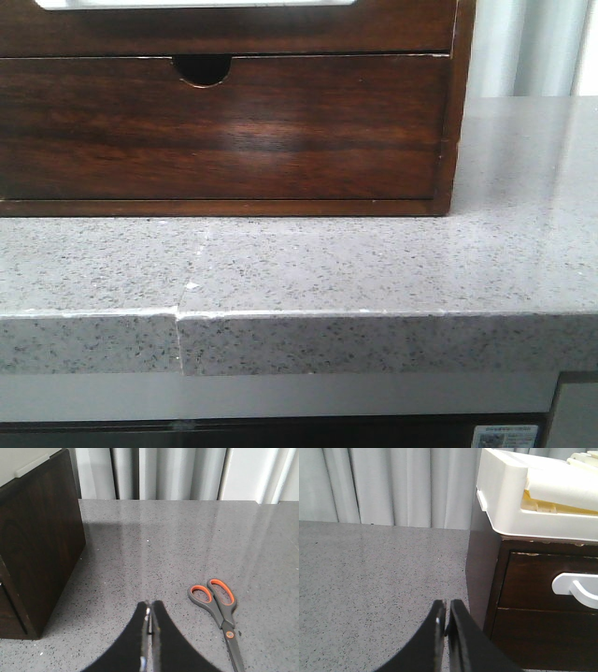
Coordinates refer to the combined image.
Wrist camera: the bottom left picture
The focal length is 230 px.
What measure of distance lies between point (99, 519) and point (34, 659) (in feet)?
1.315

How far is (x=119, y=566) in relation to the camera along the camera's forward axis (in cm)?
47.1

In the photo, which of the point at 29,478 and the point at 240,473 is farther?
the point at 240,473

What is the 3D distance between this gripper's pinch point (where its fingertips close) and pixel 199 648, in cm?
24.4

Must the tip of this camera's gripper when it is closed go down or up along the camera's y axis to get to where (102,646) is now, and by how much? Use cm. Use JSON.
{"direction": "down", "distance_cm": 9.9}

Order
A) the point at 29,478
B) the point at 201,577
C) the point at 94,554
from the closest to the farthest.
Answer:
1. the point at 29,478
2. the point at 201,577
3. the point at 94,554

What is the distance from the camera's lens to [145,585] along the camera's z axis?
0.427 m

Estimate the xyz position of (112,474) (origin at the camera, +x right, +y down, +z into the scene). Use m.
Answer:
(-0.121, -0.250, 0.711)

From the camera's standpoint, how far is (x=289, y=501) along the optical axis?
2.413 ft

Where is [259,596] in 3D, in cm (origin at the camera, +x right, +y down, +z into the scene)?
(19.1, 7.3, 40.9)

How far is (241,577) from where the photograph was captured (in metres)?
0.447

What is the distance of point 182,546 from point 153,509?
8.14 inches

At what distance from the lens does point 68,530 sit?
1.396 feet

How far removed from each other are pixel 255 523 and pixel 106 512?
0.415 m

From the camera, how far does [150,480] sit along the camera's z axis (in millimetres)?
716

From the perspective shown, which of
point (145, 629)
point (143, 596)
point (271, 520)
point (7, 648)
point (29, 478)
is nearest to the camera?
point (145, 629)

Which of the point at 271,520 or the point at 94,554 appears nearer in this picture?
the point at 94,554

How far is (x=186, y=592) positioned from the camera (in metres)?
0.415

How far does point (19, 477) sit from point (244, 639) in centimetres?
37.4

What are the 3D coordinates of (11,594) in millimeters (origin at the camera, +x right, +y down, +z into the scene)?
(-168, 48, 277)

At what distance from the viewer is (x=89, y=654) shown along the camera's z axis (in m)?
0.319

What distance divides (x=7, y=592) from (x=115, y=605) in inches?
6.46

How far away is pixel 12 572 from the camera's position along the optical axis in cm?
26.4

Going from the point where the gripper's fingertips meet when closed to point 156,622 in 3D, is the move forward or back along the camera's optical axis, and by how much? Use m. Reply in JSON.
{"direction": "back", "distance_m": 0.026}

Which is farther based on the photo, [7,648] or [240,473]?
[240,473]

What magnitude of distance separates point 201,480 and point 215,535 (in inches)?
9.61

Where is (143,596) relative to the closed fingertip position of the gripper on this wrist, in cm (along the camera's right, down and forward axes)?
(-1.4, 4.1, 28.9)
